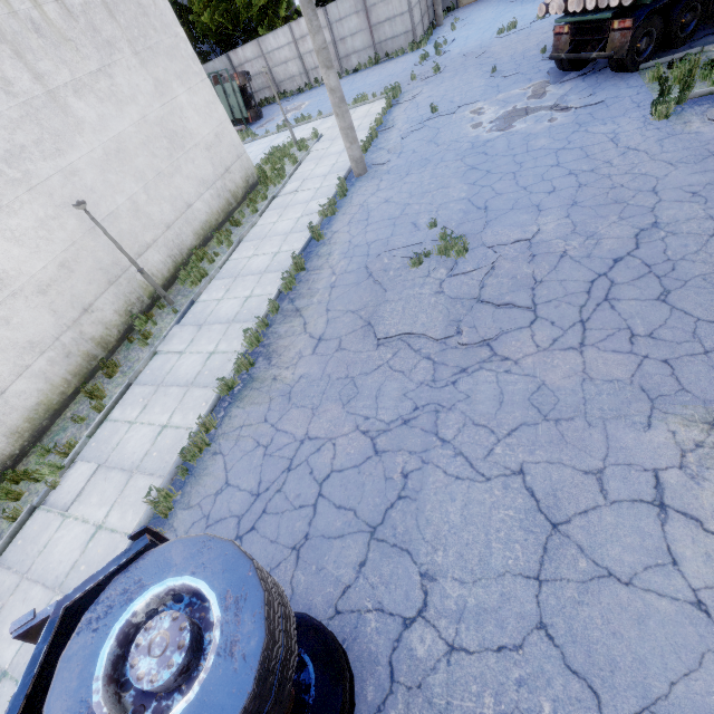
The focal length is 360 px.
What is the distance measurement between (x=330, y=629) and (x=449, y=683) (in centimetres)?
136

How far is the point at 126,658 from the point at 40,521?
22.1 ft

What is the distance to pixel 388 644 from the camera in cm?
388

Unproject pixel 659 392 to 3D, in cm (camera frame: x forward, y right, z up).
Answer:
(463, 393, -46)

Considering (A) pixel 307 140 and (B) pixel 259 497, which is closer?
(B) pixel 259 497

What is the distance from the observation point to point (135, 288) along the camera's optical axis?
10.8m

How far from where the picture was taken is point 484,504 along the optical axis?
4.46m

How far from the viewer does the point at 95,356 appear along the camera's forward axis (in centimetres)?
976

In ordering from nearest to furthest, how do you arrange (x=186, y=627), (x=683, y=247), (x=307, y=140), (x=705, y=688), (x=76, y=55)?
(x=186, y=627) → (x=705, y=688) → (x=683, y=247) → (x=76, y=55) → (x=307, y=140)

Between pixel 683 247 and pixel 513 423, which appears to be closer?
pixel 513 423

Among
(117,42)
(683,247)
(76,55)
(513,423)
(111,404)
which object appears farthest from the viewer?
(117,42)

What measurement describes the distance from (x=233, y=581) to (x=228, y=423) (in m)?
4.95

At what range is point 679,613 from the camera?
10.9ft

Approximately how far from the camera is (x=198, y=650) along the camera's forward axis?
2.11 metres

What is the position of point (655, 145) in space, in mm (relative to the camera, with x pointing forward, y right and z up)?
(8086, 6759, 4788)

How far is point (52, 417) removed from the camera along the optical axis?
29.1 ft

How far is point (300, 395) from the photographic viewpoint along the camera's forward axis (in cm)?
671

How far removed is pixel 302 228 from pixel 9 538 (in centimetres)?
1011

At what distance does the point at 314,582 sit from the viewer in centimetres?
453

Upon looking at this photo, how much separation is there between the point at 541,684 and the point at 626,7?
50.3 feet

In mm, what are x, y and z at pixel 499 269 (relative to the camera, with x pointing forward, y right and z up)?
(7059, 2812, 1732)

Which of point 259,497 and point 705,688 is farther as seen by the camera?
point 259,497

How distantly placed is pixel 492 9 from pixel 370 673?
3408cm
